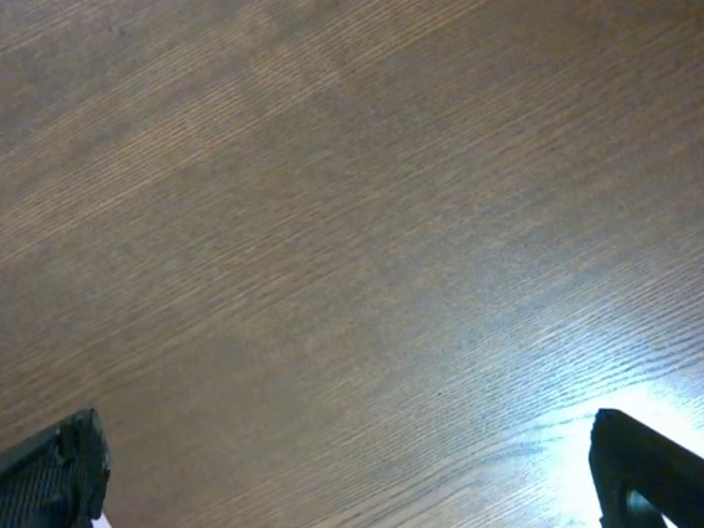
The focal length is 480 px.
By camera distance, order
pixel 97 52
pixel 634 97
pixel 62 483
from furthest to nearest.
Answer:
pixel 634 97
pixel 97 52
pixel 62 483

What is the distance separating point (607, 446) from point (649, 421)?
28.4 centimetres

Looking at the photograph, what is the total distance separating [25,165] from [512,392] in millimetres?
343

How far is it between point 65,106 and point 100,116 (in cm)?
2.3

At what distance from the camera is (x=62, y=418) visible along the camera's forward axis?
298 millimetres

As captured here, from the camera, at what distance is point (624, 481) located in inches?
3.35

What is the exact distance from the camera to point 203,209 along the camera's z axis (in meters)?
0.30

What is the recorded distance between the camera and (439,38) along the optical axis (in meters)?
0.30

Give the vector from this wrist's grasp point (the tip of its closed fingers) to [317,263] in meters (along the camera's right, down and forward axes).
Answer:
(-0.019, -0.035, 0.208)

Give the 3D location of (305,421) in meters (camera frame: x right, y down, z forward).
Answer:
(-0.030, 0.102, 0.307)

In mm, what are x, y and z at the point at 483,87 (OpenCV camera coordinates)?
(83, -112, 304)

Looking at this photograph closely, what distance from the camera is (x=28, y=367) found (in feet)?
0.97

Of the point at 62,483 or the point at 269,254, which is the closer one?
the point at 62,483

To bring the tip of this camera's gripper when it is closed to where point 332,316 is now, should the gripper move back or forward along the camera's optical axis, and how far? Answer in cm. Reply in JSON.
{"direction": "forward", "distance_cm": 21.0}

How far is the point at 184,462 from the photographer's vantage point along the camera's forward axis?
0.995ft

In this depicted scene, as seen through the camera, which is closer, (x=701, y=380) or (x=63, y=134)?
(x=63, y=134)

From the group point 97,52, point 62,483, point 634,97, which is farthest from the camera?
point 634,97

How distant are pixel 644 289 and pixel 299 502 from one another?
10.42 inches

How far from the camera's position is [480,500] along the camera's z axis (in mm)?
316

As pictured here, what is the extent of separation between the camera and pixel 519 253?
0.31 metres

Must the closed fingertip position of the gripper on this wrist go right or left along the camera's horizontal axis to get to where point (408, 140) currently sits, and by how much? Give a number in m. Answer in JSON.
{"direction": "right", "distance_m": 0.039}

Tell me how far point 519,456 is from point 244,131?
277 mm

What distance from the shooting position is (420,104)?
0.991ft

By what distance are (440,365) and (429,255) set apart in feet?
0.23

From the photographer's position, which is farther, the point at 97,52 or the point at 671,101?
the point at 671,101

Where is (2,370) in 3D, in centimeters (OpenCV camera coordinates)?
(-22.4, 6.8, 29.4)

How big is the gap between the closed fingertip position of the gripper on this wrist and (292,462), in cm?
23.5
